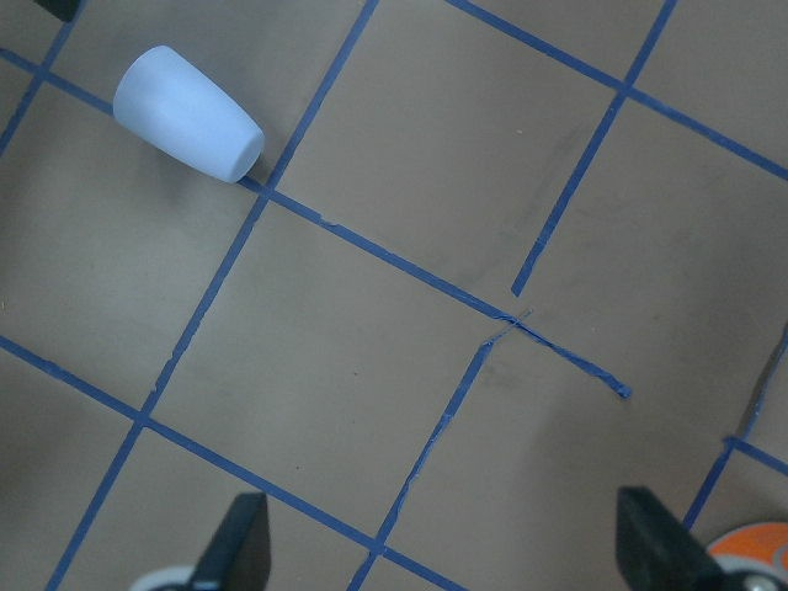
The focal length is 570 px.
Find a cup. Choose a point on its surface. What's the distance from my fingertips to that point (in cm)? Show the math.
Where the fingertips would meet: at (439, 503), depth ≈ 16.0 cm
Cup: at (168, 101), depth ≈ 46.0 cm
Forward = object depth - fingertip depth = 46.0 - 16.0 = 30.0 cm
Right of the fingertips ≈ -19.5 cm
Down from the fingertips ≈ -21.6 cm
Total distance = √(forward² + right² + down²) = √(30.0² + (-19.5)² + (-21.6)²) = 41.8 cm
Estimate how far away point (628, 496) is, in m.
0.14
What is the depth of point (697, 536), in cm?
51.7
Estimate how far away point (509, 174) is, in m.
0.53
